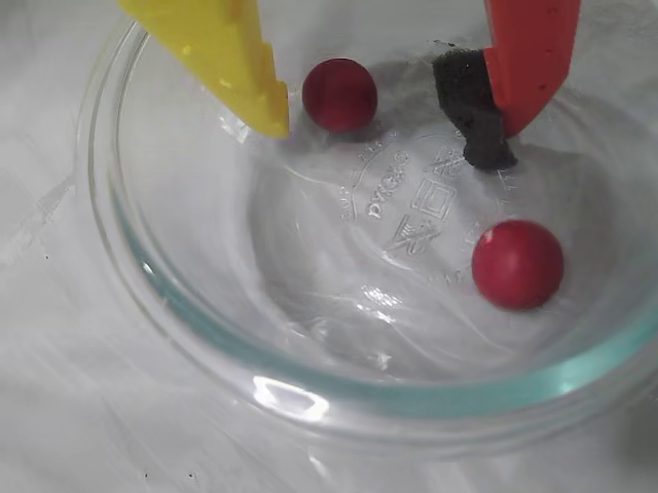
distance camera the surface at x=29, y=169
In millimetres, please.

115

